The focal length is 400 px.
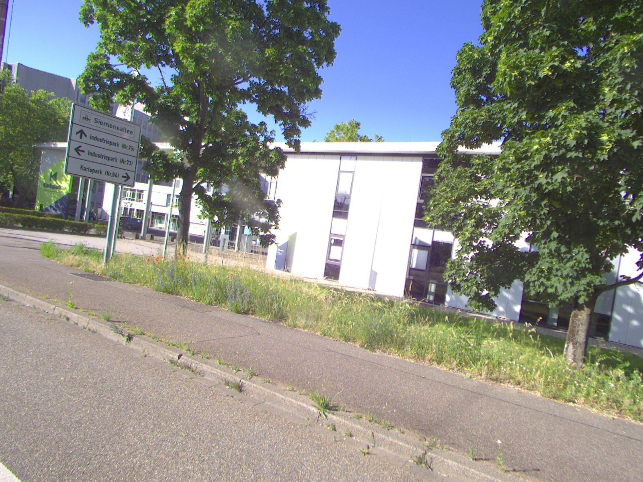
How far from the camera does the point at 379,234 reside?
23.0 meters

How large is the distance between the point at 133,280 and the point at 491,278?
28.2 feet

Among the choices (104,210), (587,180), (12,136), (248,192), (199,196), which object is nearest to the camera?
(587,180)

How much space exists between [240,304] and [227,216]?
34.8ft

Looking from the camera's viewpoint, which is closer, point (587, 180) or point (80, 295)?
point (587, 180)

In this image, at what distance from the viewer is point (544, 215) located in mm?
6114

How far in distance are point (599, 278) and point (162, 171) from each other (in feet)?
44.5

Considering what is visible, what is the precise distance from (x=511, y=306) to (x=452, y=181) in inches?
461

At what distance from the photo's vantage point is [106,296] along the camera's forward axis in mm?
7809

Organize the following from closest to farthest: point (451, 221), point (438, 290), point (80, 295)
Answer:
point (80, 295)
point (451, 221)
point (438, 290)

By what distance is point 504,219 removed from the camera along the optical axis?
27.7 feet

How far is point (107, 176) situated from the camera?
11.4 m

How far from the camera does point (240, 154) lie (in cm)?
1290

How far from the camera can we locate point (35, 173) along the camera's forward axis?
49535 millimetres

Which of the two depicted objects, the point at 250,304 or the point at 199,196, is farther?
the point at 199,196

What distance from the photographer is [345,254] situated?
2420 cm

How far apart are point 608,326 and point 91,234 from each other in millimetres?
35175

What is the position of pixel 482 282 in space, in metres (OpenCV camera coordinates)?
(3.61, 0.91, 8.76)

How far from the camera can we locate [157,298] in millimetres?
8378

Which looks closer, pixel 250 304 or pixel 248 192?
pixel 250 304

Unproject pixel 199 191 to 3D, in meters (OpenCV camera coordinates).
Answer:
(-4.56, -1.79, 15.15)

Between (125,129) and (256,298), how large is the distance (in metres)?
6.91

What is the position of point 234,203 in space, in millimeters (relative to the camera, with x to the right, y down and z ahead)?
(-3960, -1656, 18407)
